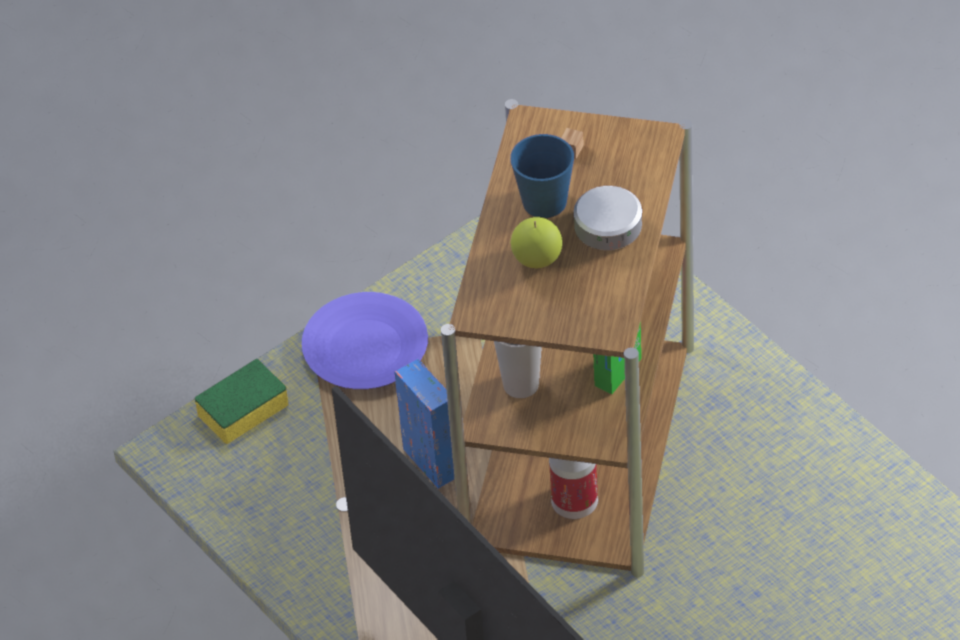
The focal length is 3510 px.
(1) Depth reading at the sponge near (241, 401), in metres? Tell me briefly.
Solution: From the viewpoint of this photo, the sponge near (241, 401) is 4.81 m away.
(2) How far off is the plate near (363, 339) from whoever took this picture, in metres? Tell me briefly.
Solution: The distance between the lens and the plate near (363, 339) is 4.92 m.
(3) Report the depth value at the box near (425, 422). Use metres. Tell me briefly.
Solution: Relative to the camera, the box near (425, 422) sits at a depth of 4.66 m.
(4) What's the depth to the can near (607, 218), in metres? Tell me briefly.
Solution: The can near (607, 218) lies at roughly 4.39 m from the camera.
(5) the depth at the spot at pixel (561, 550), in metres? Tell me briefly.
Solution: From the lens, the spot at pixel (561, 550) is about 4.65 m away.
